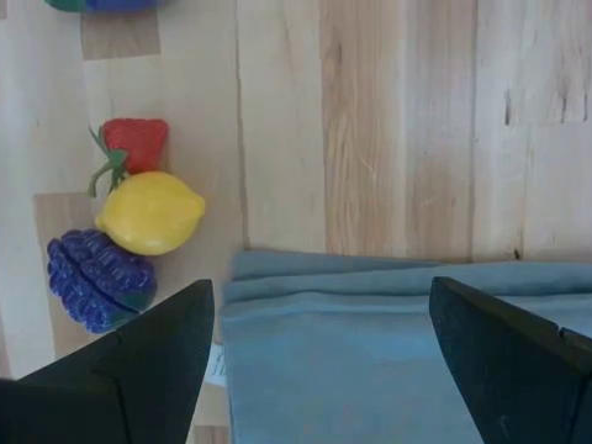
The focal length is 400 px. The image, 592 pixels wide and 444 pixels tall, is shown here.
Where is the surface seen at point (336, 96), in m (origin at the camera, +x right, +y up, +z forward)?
(0.021, 0.066, 0.212)

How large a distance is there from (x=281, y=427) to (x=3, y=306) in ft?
0.638

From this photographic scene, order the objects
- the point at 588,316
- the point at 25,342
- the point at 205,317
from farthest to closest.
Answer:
the point at 25,342 → the point at 588,316 → the point at 205,317

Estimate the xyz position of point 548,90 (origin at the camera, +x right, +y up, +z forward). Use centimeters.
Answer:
(12.6, 6.6, 20.2)

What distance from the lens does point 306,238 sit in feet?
0.740

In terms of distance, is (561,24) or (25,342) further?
(25,342)

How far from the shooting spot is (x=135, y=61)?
0.219 meters

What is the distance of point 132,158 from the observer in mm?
201

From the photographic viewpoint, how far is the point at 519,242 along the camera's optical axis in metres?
0.214

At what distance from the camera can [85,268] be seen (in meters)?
0.199

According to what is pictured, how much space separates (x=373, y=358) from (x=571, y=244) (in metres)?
0.121

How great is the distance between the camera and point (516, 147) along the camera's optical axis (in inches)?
8.17

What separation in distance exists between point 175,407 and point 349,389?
16.6cm

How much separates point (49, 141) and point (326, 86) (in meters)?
0.165

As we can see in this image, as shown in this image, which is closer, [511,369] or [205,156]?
[511,369]

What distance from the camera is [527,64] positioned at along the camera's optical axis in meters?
0.201

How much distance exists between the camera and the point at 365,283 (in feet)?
0.717

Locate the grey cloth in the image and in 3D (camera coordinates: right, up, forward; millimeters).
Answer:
[370,358], at (41, -75, 221)
